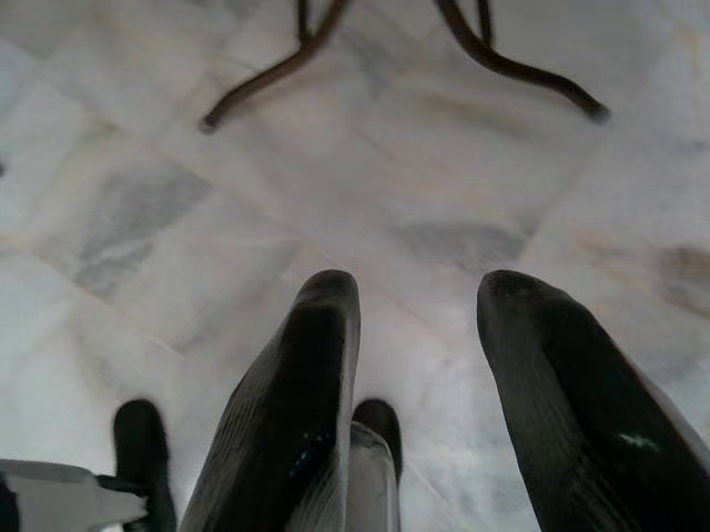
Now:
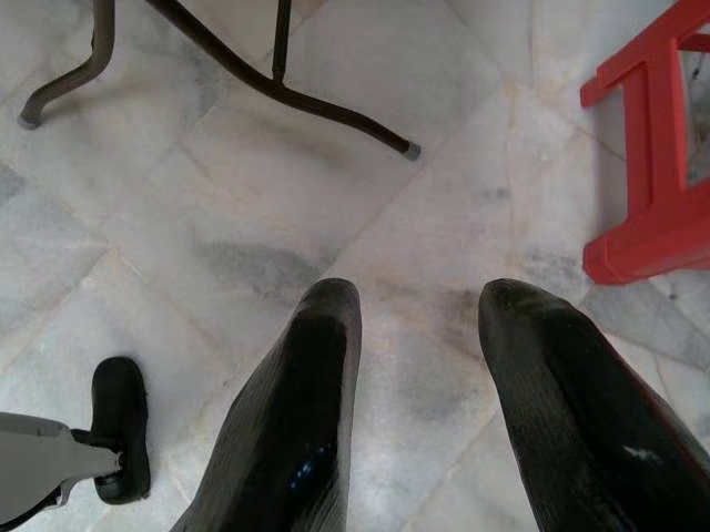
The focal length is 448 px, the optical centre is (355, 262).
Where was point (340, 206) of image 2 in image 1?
[531, 176]
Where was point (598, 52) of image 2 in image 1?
out of view
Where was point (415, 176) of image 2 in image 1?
[603, 138]
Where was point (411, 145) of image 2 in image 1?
[599, 106]
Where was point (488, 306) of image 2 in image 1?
on the gripper
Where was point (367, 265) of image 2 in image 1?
[571, 232]
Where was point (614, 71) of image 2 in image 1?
out of view
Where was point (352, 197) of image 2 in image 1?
[542, 166]
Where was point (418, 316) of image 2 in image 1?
[634, 278]
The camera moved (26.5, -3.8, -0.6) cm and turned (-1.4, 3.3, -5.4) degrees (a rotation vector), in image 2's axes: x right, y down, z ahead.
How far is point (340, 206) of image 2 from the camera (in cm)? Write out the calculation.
Same point in image 1: (531, 176)
Lens distortion: small
Without the rotation = (531, 176) rotated by (1.4, -3.3, 5.4) degrees = (510, 182)
Parallax in x = 510 - 340 = 170 px
Pixels from centre = 510 - 355 = 155 px
Depth = (focal length × move right - pixels from centre × move ahead) / parallax = (448 × 26.5 - 155 × (-0.6)) / 170 = (11872 - (-93)) / 170 = 11965 / 170 = 70.4 cm
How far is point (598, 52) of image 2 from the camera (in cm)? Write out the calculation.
Same point in image 1: out of view, so can't triangulate
Depth ≈ 76.2 cm
